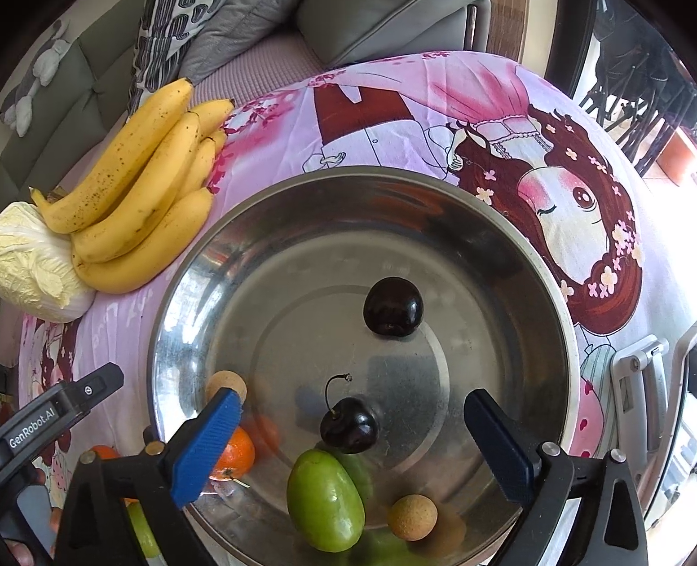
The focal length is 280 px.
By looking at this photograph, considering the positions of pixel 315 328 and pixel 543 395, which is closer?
pixel 543 395

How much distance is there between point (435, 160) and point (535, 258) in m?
0.10

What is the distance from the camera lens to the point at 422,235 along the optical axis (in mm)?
151

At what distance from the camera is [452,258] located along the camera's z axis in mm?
145

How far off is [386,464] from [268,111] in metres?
0.33

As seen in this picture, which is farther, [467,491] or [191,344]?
[191,344]

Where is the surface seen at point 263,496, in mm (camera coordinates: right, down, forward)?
(-52, 127, 123)

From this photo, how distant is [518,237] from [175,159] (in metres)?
0.23

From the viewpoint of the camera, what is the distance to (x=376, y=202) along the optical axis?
15.2 cm

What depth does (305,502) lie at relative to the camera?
3.75 inches

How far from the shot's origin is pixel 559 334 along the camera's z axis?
0.10 m

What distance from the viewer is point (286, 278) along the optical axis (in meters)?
0.17

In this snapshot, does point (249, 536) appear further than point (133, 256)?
No

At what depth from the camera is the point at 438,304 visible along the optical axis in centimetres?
14.4

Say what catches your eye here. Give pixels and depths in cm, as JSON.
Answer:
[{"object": "green fruit", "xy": [325, 500], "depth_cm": 9.4}, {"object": "orange", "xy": [237, 455], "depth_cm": 11.4}, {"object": "steel plate", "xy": [434, 209], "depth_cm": 13.9}, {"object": "small tan fruit", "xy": [412, 516], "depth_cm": 9.2}, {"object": "stemmed cherry", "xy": [349, 424], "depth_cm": 11.3}]

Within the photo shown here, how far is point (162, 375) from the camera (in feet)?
0.44

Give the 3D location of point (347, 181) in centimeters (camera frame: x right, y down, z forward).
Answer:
(-0.1, -5.7, 14.7)

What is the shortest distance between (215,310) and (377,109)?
212 mm
